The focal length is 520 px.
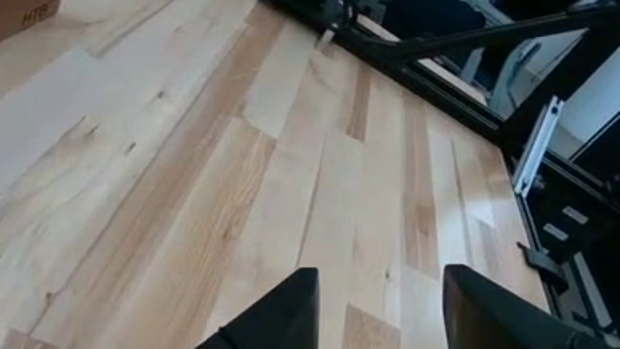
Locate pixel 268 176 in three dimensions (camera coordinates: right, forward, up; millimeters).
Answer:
(-33, 424, -2)

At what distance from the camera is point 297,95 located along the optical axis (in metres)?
0.55

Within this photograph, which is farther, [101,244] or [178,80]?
[178,80]

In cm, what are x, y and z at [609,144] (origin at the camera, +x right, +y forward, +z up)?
(152.8, 256.9, 15.2)

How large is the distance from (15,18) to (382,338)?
1.123 ft

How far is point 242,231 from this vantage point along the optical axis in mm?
365

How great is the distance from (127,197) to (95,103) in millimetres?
91

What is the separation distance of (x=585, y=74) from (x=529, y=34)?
0.09 metres

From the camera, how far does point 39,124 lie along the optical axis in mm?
341

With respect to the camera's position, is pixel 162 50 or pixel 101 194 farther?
pixel 162 50

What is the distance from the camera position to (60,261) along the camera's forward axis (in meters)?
0.28

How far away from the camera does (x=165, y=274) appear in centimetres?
30.6

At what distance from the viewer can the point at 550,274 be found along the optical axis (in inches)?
21.79

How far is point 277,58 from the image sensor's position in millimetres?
590

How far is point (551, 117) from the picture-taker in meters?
0.72

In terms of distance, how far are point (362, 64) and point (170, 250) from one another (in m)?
0.47

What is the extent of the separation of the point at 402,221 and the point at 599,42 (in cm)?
41.3

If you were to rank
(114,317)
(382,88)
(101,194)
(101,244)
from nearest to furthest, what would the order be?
(114,317), (101,244), (101,194), (382,88)

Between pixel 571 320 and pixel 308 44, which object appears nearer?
pixel 571 320

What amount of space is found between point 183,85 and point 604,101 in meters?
3.04

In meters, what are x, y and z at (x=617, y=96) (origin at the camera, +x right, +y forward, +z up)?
(1.708, 2.804, 0.432)

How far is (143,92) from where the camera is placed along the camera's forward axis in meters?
0.42

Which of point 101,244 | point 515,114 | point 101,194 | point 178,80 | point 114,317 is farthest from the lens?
point 515,114
